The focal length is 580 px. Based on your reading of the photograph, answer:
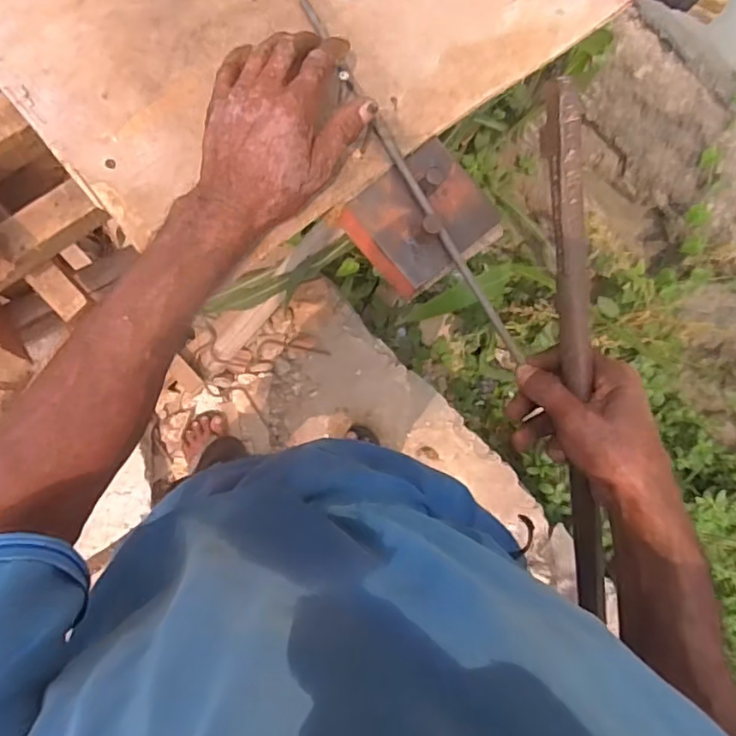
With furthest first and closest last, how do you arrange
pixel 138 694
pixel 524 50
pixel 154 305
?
pixel 524 50
pixel 154 305
pixel 138 694

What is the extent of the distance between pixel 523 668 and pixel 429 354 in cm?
168.7

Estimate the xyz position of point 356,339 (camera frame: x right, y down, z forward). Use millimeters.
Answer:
(-39, -80, 1459)

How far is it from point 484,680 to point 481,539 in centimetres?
22.3

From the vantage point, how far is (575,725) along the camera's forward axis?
20.7cm

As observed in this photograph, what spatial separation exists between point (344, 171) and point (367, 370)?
102.9 centimetres

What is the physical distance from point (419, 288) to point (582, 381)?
13.8cm

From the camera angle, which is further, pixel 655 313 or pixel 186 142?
pixel 655 313

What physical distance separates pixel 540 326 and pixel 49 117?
4.736 ft

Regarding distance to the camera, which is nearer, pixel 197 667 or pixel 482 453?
pixel 197 667

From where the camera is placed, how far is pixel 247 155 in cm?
37.0

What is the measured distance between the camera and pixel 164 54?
0.43m

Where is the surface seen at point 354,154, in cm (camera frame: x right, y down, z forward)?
(-1.3, -17.2, 45.0)

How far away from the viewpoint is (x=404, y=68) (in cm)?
46.3

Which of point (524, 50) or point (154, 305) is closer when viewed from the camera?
point (154, 305)

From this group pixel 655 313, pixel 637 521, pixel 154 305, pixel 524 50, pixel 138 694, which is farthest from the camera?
pixel 655 313

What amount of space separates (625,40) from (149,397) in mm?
1253

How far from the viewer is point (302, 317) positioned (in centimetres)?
139.3

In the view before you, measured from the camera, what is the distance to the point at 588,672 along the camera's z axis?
0.24m

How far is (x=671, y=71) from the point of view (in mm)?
1165

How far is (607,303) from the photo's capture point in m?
1.51

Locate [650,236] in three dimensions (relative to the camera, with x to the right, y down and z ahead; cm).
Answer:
(69.7, -33.9, 149.3)

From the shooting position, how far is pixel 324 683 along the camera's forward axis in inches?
8.04
